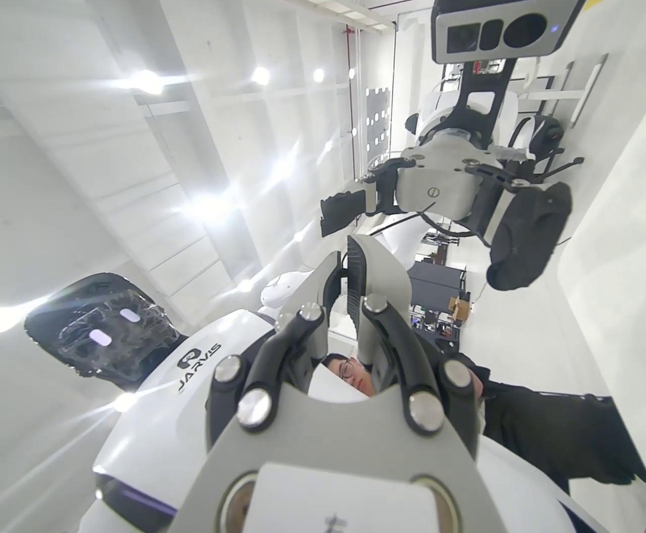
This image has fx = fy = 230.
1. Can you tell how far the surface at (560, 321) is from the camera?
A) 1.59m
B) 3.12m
A
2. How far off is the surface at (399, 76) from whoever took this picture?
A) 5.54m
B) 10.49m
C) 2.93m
A
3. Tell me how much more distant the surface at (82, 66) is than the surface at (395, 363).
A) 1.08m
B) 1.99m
B
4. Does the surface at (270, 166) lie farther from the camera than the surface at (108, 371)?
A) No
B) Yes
B
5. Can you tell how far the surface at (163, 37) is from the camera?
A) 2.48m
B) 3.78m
A
